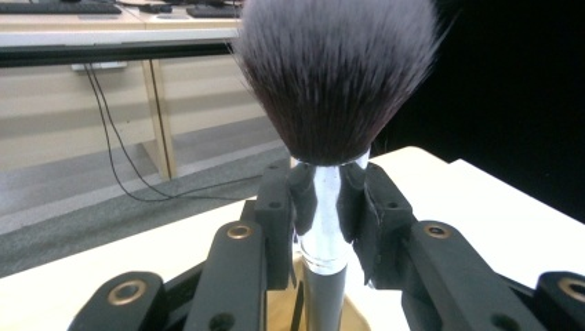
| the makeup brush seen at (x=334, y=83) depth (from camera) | 0.066 m |
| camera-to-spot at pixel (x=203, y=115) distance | 1.451 m |
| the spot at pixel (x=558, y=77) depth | 0.835 m |
